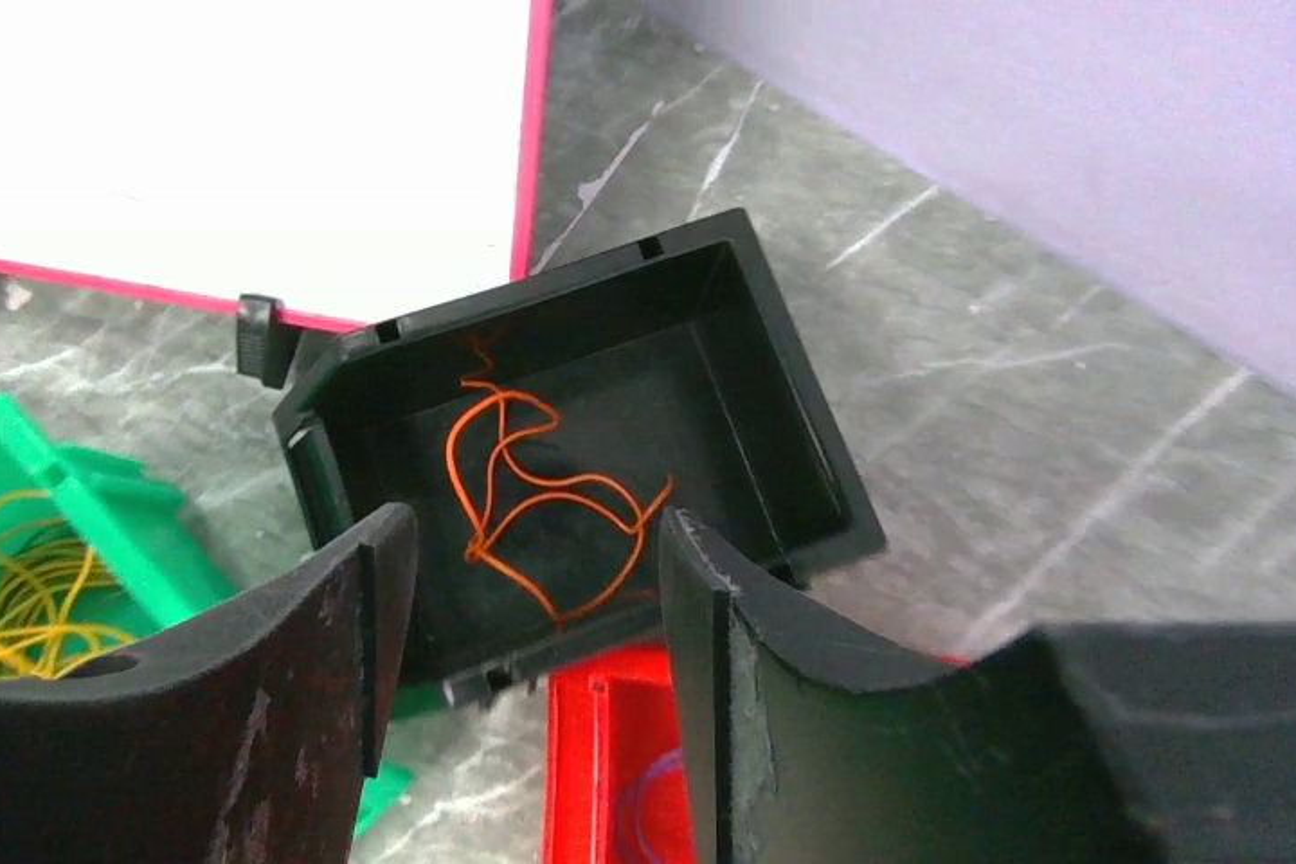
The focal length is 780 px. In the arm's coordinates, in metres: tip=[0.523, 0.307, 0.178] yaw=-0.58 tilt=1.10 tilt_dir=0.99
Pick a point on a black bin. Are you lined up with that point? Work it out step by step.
Black bin: pixel (645, 333)
Spot straight below the gripper: (550, 571)
Gap right in the picture ≈ 0.039 m
Gap up in the picture ≈ 0.097 m
Picture right, in the arm's axes = (cos(yaw), sin(yaw)) = (cos(-0.58), sin(-0.58)) = (0.836, -0.548)
Picture up, in the arm's axes = (-sin(yaw), cos(yaw)) = (0.548, 0.836)
Move = gap right × picture right + gap up × picture up = 0.039 × (0.836, -0.548) + 0.097 × (0.548, 0.836) = (0.086, 0.060) m
Target = tip + move = (0.523, 0.307) + (0.086, 0.060) = (0.609, 0.367) m
Distance to move = √(0.086² + 0.060²) = 0.105 m
Lined up (within 0.02 m)? 0.105 ≥ 0.02, so no
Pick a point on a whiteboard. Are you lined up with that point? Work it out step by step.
Whiteboard: pixel (200, 153)
Spot straight below the gripper: (550, 571)
Gap right in the picture ≈ -0.121 m
Gap up in the picture ≈ 0.138 m
Picture right, in the arm's axes = (cos(yaw), sin(yaw)) = (cos(-0.58), sin(-0.58)) = (0.836, -0.548)
Picture up, in the arm's axes = (-sin(yaw), cos(yaw)) = (0.548, 0.836)
Move = gap right × picture right + gap up × picture up = -0.121 × (0.836, -0.548) + 0.138 × (0.548, 0.836) = (-0.026, 0.182) m
Target = tip + move = (0.523, 0.307) + (-0.026, 0.182) = (0.497, 0.489) m
Distance to move = √((-0.026)² + 0.182²) = 0.184 m
Lined up (within 0.02 m)? 0.184 ≥ 0.02, so no
